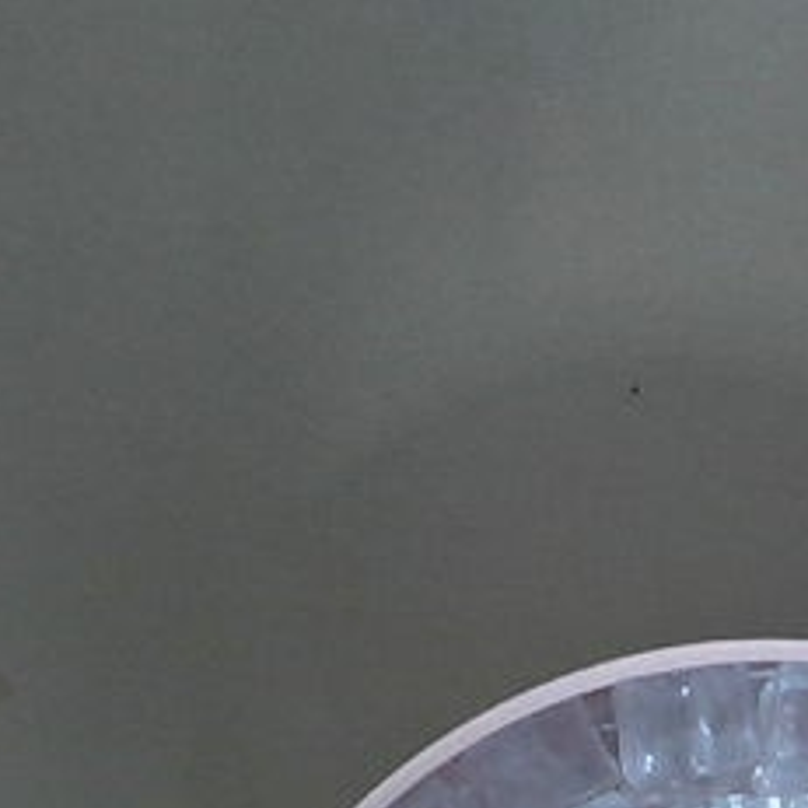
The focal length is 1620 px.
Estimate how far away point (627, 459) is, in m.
0.363
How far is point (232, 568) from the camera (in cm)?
36.5
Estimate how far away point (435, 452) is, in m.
0.363
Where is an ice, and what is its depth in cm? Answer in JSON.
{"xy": [690, 718], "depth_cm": 28.3}
